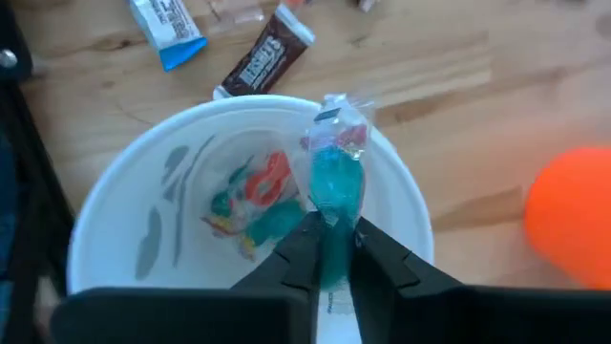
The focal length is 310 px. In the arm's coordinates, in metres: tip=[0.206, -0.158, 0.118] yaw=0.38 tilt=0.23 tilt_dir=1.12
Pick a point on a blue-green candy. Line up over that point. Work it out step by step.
Blue-green candy: pixel (336, 186)
Spot straight below the gripper: (294, 171)
Gap right in the picture ≈ -0.003 m
Gap up in the picture ≈ 0.017 m (measured parallel to the ground, though from here the point appears below the landing spot)
Picture right, in the arm's axes = (cos(yaw), sin(yaw)) = (cos(0.38), sin(0.38)) = (0.929, 0.371)
Picture up, in the arm's axes = (-sin(yaw), cos(yaw)) = (-0.371, 0.929)
Move = gap right · picture right + gap up · picture up = -0.003 · (0.929, 0.371) + 0.017 · (-0.371, 0.929) = (-0.009, 0.015) m
Target = tip + move = (0.206, -0.158) + (-0.009, 0.015) = (0.197, -0.143) m
Length of the move = √((-0.009)² + 0.015²) = 0.017 m
Lined up to begin with (within 0.02 m)? 0.017 < 0.02, so yes
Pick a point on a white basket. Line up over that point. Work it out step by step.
White basket: pixel (115, 204)
Spot straight below the gripper: (294, 171)
Gap right in the picture ≈ -0.088 m
Gap up in the picture ≈ 0.002 m
Picture right, in the arm's axes = (cos(yaw), sin(yaw)) = (cos(0.38), sin(0.38)) = (0.929, 0.371)
Picture up, in the arm's axes = (-sin(yaw), cos(yaw)) = (-0.371, 0.929)
Move = gap right · picture right + gap up · picture up = -0.088 · (0.929, 0.371) + 0.002 · (-0.371, 0.929) = (-0.082, -0.031) m
Target = tip + move = (0.206, -0.158) + (-0.082, -0.031) = (0.124, -0.189) m
Length of the move = √((-0.082)² + (-0.031)²) = 0.088 m
Lined up to begin with (within 0.02 m)? 0.088 ≥ 0.02, so no
